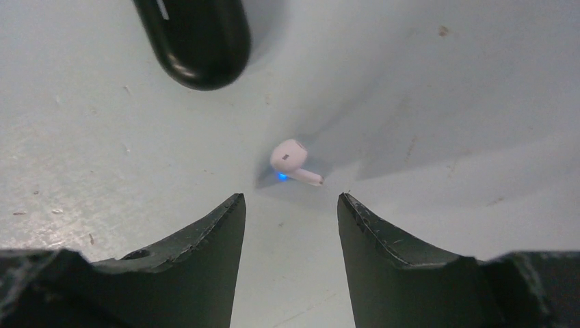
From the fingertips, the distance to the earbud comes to 2.3cm.
